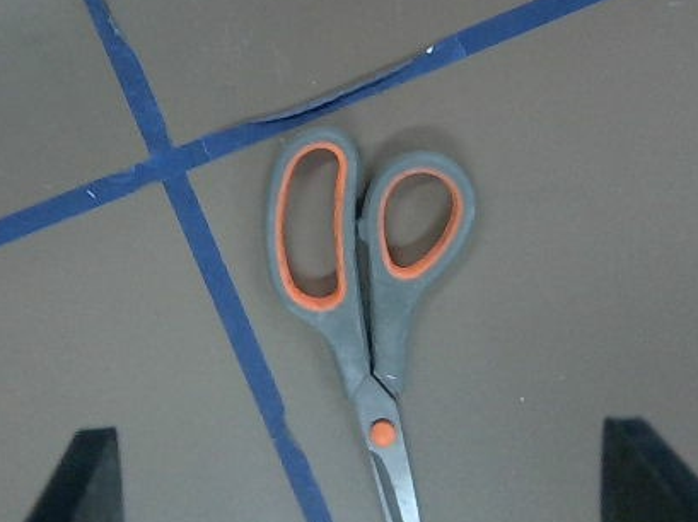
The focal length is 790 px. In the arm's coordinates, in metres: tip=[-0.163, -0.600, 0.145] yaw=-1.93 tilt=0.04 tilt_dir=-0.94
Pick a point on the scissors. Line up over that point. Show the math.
Scissors: at (364, 318)
Spot straight below the gripper: (322, 278)
Error right in the image ≈ 0.015 m
Error up in the image ≈ -0.016 m
Image right, in the arm's axes = (cos(yaw), sin(yaw)) = (cos(-1.93), sin(-1.93)) = (-0.352, -0.936)
Image up, in the arm's axes = (-sin(yaw), cos(yaw)) = (0.936, -0.352)
Move = error right × image right + error up × image up = 0.015 × (-0.352, -0.936) + (-0.016) × (0.936, -0.352) = (-0.020, -0.008) m
Goal = tip + move = (-0.163, -0.600) + (-0.020, -0.008) = (-0.183, -0.608) m
Distance to move = √((-0.020)² + (-0.008)²) = 0.022 m
Lined up already (within 0.02 m)? 0.022 ≥ 0.02, so no
